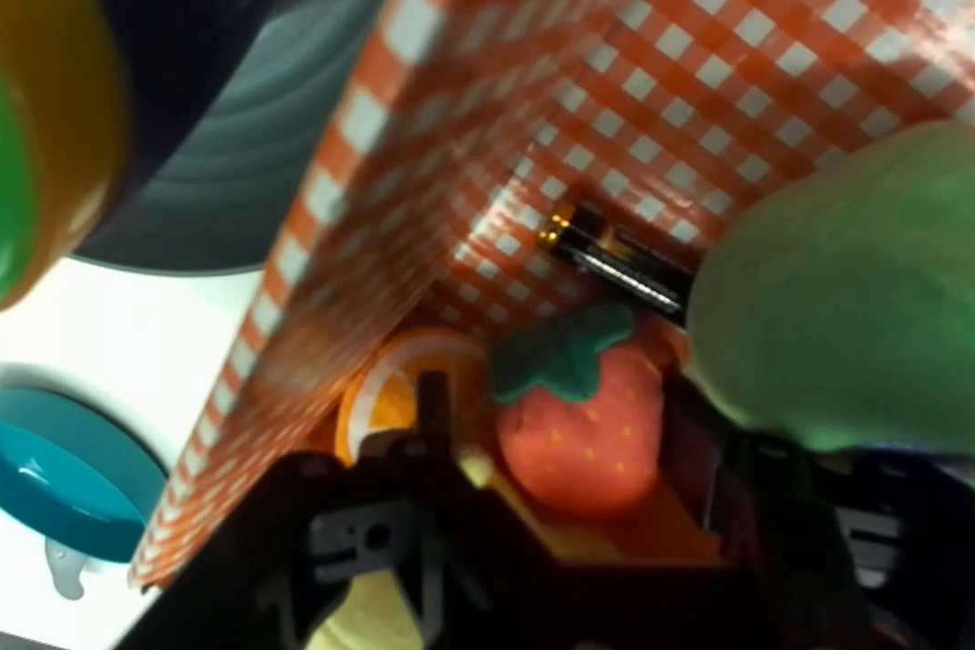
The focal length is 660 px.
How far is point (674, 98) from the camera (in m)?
0.138
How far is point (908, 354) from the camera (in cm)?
10.7
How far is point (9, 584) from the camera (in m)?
0.501
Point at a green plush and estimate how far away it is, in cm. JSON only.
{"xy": [844, 319], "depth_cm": 11.1}
